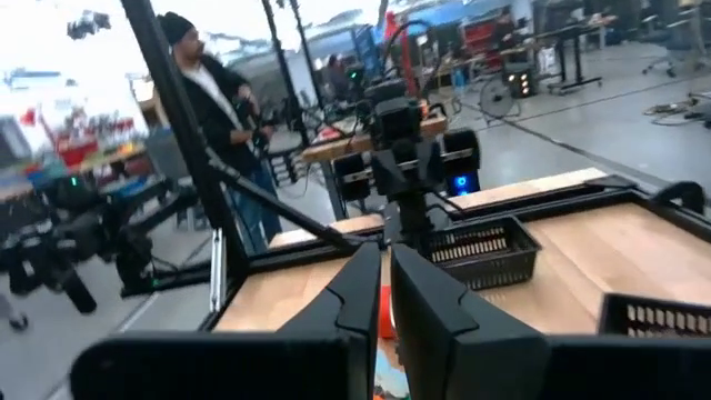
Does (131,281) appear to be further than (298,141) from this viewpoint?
No

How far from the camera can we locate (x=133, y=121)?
12.596 ft

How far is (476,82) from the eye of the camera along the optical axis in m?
4.698

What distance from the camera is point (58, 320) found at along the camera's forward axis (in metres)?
2.611

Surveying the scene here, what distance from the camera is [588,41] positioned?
15.108 feet

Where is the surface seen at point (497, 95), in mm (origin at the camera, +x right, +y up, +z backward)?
(1887, 1387, -4746)

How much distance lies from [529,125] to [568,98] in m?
0.786

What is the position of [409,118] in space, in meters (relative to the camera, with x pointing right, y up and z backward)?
(0.074, 0.110, -0.486)

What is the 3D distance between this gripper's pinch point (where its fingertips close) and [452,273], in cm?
39.5

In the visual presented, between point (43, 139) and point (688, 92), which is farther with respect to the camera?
point (688, 92)

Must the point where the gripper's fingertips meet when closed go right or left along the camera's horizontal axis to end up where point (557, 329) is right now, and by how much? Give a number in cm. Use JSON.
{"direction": "right", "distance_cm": 21.4}

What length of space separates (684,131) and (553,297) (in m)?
3.619

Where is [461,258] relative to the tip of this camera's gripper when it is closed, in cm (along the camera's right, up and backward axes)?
(16.0, -7.4, -46.3)

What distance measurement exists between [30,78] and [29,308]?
2.022m

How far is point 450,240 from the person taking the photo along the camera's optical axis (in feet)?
1.899

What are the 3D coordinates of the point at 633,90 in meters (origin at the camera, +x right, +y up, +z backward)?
(3.230, 1.264, -4.124)

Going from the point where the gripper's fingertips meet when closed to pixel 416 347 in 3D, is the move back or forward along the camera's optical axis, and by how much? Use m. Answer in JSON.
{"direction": "back", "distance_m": 0.029}

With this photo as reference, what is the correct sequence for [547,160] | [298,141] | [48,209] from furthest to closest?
[547,160] → [298,141] → [48,209]

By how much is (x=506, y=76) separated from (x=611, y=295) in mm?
4949

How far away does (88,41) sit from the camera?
351.8 cm

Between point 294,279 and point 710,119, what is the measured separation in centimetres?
399.6

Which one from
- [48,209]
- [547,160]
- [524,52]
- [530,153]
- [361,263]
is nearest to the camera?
[361,263]

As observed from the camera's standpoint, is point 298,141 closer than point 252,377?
No

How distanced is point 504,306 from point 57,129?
4249 mm

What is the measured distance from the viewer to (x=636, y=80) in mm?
4254

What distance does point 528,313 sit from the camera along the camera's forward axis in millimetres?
428

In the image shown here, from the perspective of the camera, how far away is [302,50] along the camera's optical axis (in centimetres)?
309.0
